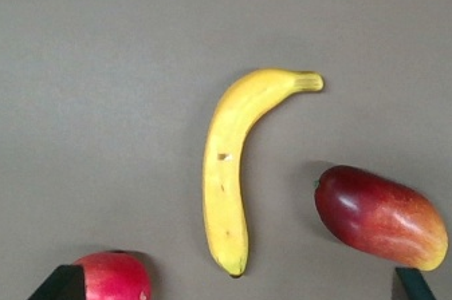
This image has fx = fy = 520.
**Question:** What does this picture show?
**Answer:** Seen from above, a yellow banana lies on a plain grey surface with a red and yellow mango to its right and a partly visible round red fruit at the lower left, between the tips of a gripper.

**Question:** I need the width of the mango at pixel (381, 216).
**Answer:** 6.3 cm

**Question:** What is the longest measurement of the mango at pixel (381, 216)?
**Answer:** 11.8 cm

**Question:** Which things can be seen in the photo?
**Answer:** A banana, a mango, a round red fruit and two dark gripper fingers are in view.

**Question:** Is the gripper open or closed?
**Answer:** It is open.

